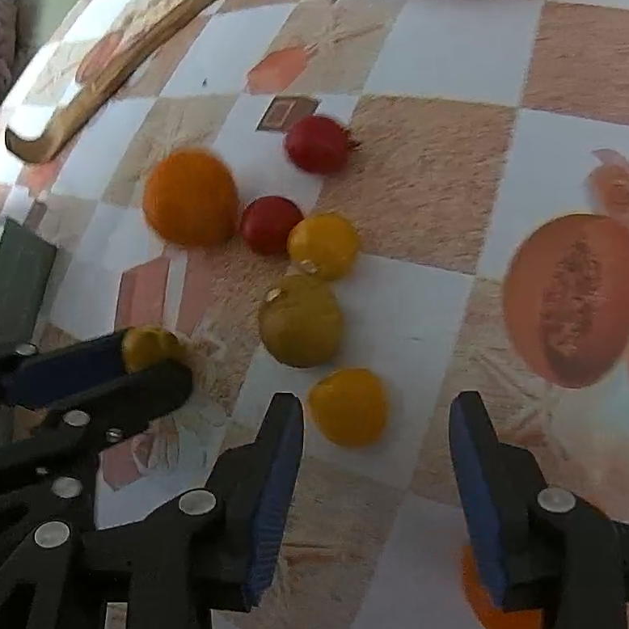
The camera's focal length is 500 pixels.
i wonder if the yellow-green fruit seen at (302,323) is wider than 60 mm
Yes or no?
no
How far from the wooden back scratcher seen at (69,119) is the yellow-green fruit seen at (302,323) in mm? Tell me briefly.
~246 mm
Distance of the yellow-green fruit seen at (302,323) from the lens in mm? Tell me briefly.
Roughly 138 mm from the viewpoint.
